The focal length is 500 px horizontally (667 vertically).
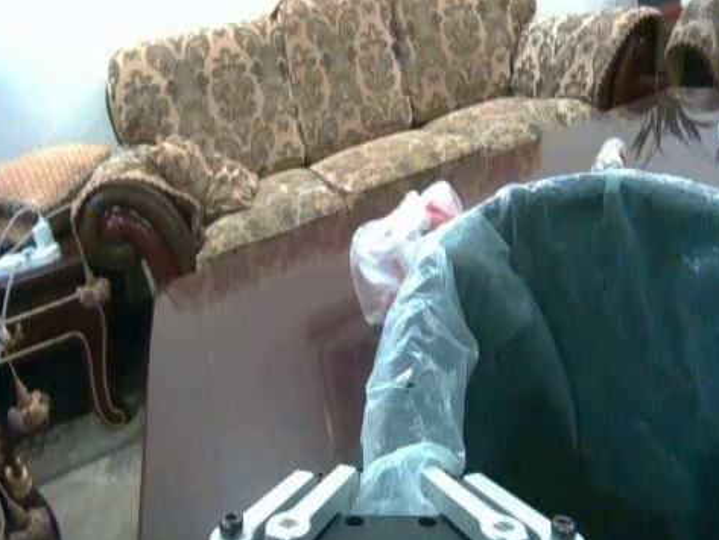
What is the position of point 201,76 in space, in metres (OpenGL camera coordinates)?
(-0.691, 0.630, -2.178)

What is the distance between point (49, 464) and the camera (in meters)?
1.728

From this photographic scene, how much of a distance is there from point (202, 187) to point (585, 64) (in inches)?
64.39

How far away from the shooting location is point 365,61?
2.385m

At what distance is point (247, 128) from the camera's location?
2.239m

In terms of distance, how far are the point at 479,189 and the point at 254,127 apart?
1286 millimetres

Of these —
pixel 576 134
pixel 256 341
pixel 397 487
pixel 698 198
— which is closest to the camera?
pixel 397 487

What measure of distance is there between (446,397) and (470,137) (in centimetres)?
194.0

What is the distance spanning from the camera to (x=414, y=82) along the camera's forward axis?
246.0 cm

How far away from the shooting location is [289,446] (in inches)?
26.50

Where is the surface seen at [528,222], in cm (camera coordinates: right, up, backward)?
(9.8, 2.0, -29.0)

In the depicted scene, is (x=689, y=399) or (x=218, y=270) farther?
(x=218, y=270)

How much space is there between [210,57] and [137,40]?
0.436 metres

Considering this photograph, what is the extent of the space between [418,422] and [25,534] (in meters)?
1.319

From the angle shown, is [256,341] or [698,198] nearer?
[698,198]

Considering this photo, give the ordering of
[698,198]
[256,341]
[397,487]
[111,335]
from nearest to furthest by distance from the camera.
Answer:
[397,487]
[698,198]
[256,341]
[111,335]

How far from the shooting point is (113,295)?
5.625ft

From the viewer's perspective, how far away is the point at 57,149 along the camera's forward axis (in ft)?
6.840

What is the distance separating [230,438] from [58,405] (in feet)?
4.660

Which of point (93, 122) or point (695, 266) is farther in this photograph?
point (93, 122)

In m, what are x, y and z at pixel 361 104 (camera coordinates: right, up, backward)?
(0.005, 0.588, -2.379)

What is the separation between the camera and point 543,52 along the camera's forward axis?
2407 mm

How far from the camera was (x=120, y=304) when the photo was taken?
68.82 inches
